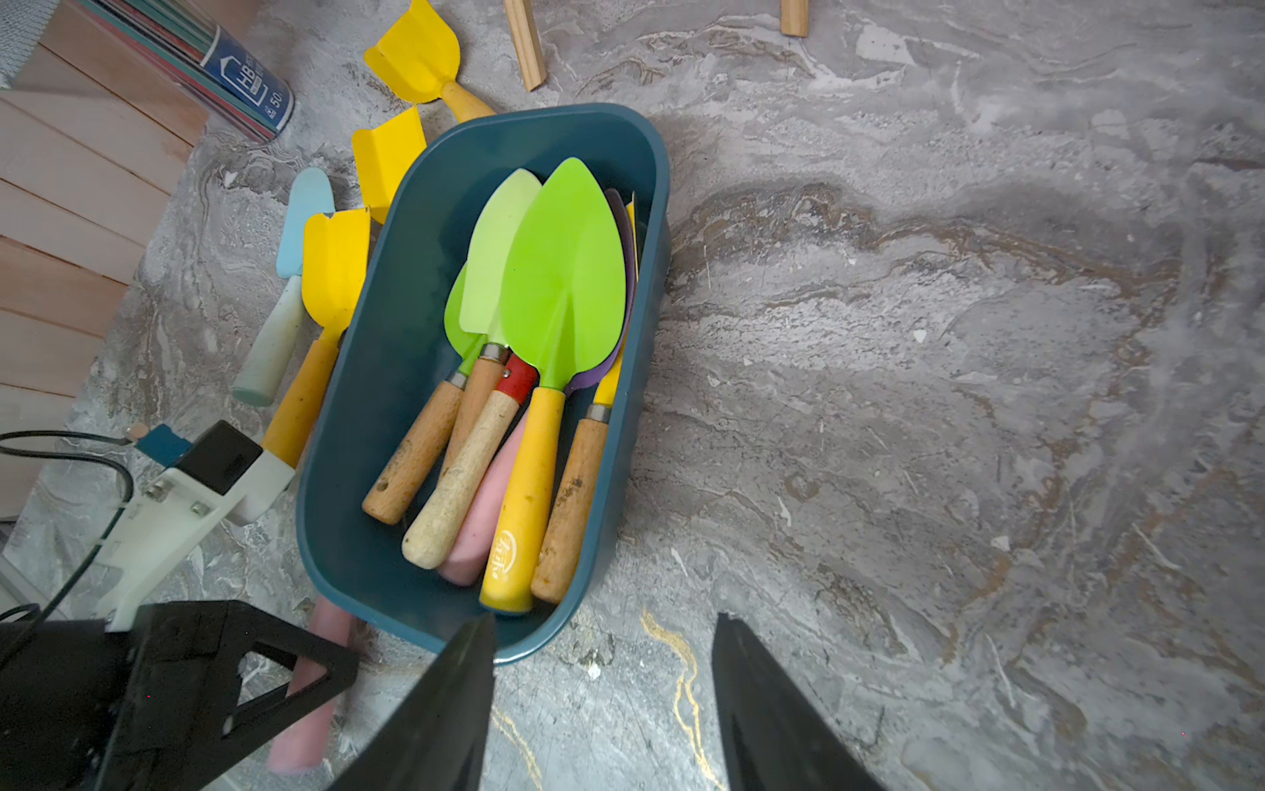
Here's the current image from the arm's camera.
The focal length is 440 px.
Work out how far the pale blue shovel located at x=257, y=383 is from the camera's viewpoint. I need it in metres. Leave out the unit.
0.311
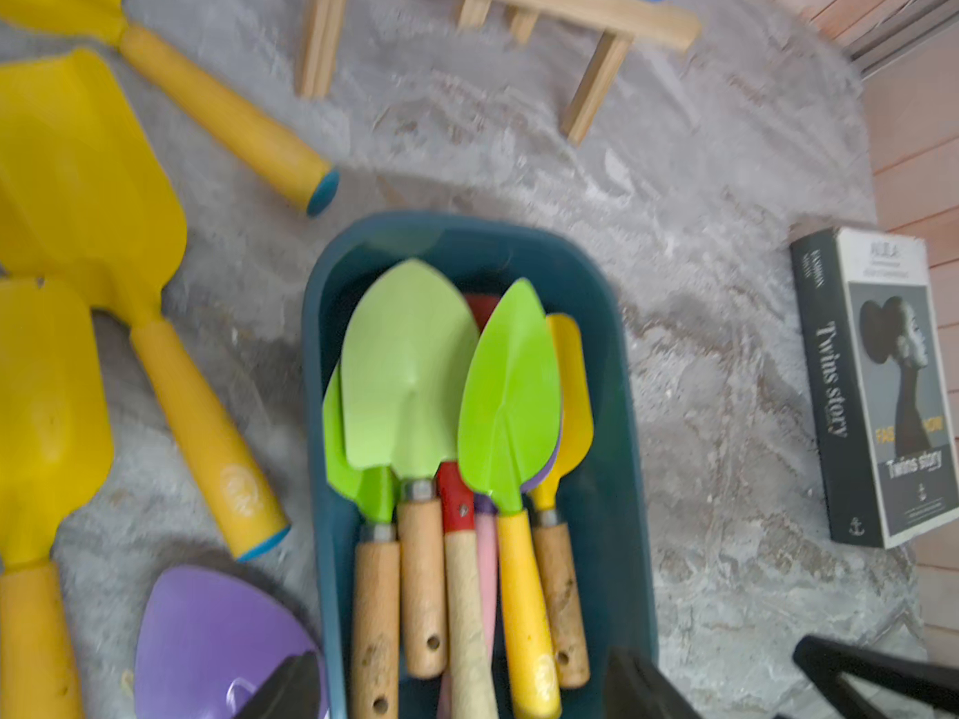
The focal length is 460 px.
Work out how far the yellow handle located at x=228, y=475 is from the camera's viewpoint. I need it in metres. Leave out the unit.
0.186
